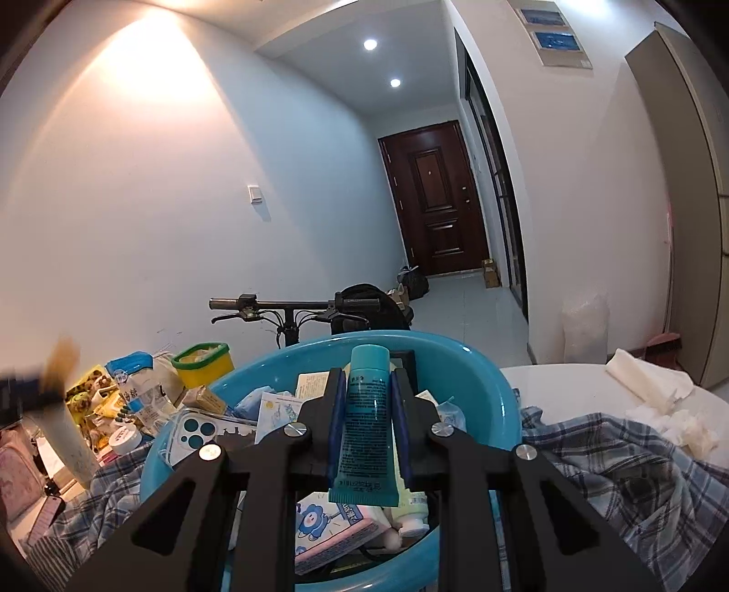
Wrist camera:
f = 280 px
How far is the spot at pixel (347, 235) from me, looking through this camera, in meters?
2.230m
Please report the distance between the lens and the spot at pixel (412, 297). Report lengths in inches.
129.3in
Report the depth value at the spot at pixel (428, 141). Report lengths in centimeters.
335.2cm
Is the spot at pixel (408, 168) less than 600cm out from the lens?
Yes
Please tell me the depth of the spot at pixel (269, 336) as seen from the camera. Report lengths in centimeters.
127.6cm
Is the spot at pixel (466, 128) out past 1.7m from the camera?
Yes
